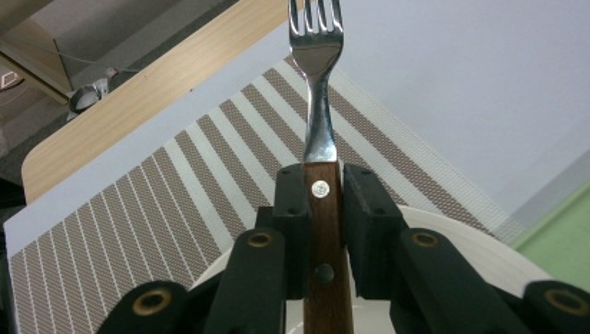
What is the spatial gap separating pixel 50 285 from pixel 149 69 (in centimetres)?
22.8

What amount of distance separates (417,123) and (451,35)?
8.5 centimetres

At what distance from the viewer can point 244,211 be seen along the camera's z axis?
0.703 feet

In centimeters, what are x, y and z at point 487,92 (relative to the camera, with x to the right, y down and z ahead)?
(13.0, -5.0, 20.8)

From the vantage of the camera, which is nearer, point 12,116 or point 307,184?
point 307,184

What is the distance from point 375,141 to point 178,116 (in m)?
0.168

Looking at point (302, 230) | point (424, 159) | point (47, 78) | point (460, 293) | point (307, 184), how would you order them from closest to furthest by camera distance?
1. point (460, 293)
2. point (302, 230)
3. point (307, 184)
4. point (424, 159)
5. point (47, 78)

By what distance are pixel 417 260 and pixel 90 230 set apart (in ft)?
0.845

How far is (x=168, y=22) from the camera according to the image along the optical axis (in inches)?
61.88

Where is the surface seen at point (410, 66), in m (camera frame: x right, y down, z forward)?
(0.086, -0.075, 0.232)

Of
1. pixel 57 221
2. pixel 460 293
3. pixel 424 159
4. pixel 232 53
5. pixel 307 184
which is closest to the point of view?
pixel 460 293

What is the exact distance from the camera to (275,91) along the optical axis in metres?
0.254

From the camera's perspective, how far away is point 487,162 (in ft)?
0.618

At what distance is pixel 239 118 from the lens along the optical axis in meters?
0.251

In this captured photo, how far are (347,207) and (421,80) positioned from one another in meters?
0.170

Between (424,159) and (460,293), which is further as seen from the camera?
(424,159)

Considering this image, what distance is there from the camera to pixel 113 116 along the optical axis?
0.324 meters

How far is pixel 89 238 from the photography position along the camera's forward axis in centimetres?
23.8

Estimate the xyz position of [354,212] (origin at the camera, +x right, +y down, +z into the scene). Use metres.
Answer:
(0.016, 0.013, 0.086)

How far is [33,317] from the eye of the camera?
0.220 m

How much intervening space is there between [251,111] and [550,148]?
0.203m

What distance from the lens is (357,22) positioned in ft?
0.871

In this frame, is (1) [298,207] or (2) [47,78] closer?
(1) [298,207]
